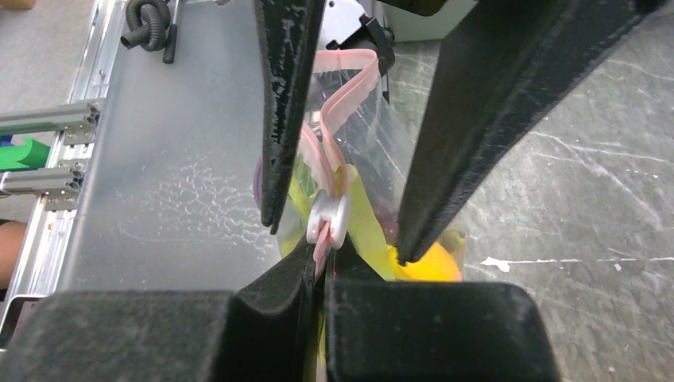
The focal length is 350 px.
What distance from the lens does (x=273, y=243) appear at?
18.63 inches

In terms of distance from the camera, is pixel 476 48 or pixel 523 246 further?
pixel 523 246

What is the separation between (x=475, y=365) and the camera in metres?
0.029

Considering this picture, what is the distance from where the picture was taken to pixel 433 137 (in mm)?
95

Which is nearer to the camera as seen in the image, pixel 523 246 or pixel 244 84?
pixel 523 246

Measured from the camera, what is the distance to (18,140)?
62.4 cm

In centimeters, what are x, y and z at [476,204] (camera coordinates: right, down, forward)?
(17.4, 1.9, 44.8)

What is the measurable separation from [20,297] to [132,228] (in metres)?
0.185

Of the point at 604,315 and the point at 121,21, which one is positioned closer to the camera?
the point at 604,315

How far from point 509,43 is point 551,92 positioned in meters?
0.013

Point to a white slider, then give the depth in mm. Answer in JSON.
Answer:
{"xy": [329, 220], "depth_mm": 109}

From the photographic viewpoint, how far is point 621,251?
0.402 metres

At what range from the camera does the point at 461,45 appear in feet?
0.299

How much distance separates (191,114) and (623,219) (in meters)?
0.632

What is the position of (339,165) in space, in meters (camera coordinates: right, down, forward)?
(-0.001, -0.009, 0.130)

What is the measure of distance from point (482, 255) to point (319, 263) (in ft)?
1.241

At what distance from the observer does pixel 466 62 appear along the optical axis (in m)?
0.086

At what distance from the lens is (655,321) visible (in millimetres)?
375
